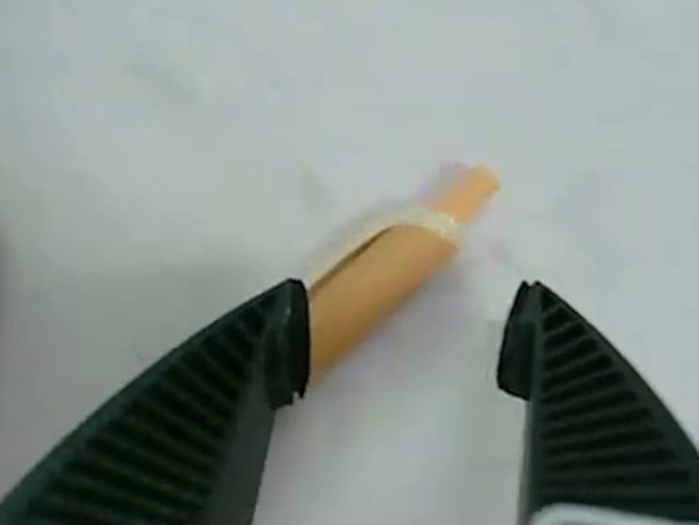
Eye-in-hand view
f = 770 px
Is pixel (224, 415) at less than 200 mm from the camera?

yes

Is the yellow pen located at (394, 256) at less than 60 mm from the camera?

no

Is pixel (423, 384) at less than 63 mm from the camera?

no

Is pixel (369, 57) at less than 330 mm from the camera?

yes

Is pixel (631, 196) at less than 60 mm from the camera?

no

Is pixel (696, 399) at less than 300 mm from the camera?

yes

